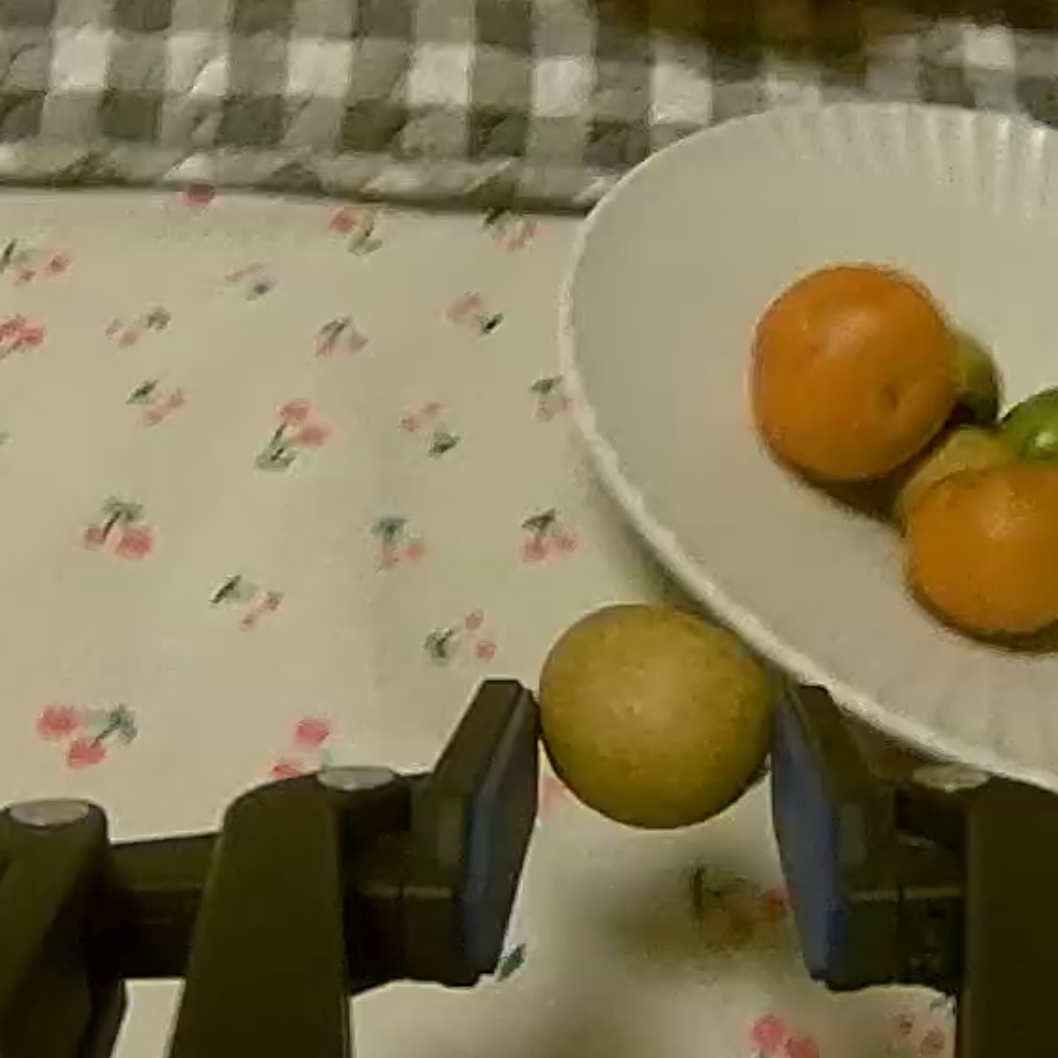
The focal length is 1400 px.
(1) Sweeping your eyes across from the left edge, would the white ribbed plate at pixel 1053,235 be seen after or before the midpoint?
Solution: after
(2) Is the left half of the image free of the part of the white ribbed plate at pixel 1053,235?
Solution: yes
